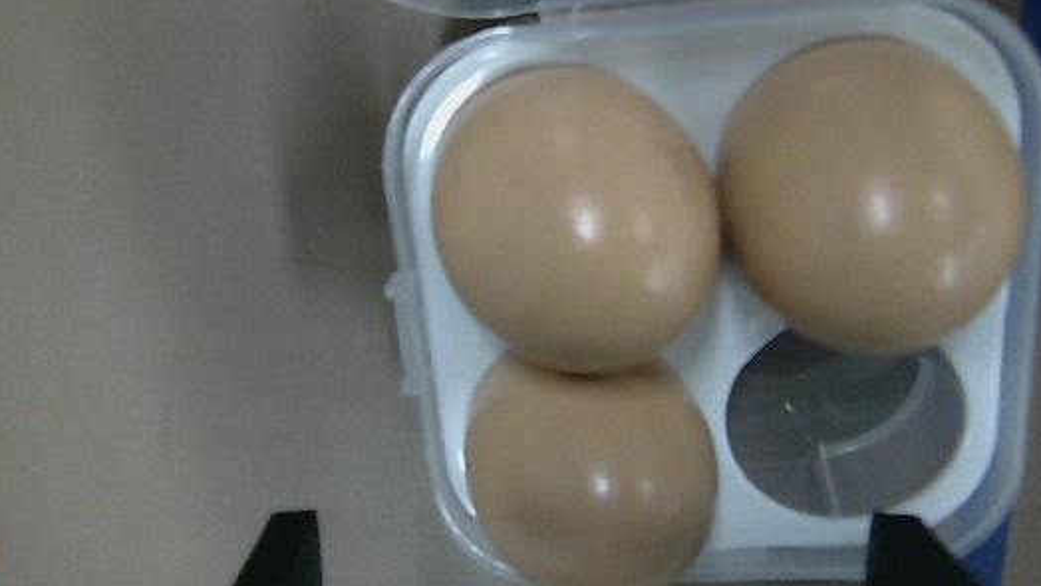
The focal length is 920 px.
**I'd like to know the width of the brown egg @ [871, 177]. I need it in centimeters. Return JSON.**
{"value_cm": 4.4}

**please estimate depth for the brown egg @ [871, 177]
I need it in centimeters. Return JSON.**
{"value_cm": 12.3}

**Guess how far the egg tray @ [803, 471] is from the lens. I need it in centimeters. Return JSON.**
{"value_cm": 18.5}

